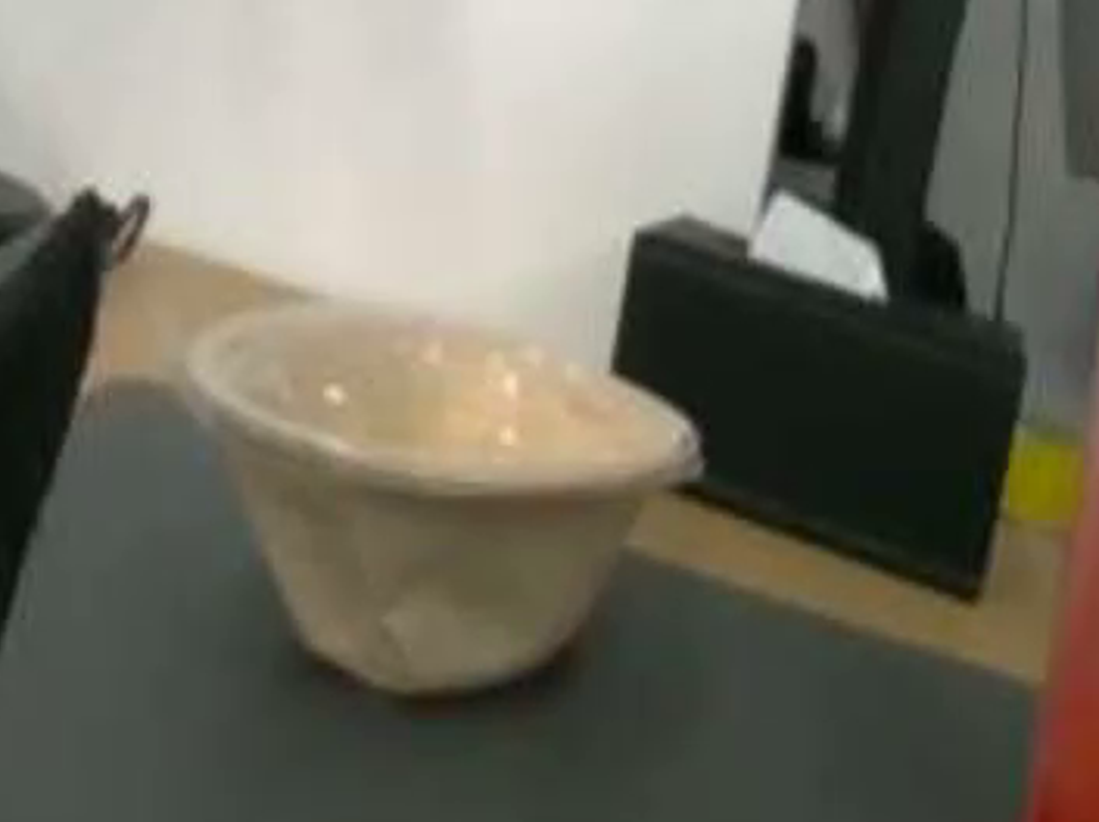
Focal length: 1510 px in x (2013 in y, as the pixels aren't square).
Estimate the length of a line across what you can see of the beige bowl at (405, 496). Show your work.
Actual size ≈ 13.5 cm
Edge pixels: (210, 420), (604, 574)
Apparent size = √((604 − 210)² + (574 − 420)²) = 423 px
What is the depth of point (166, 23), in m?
0.994
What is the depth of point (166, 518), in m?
0.569
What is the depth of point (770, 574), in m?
0.696
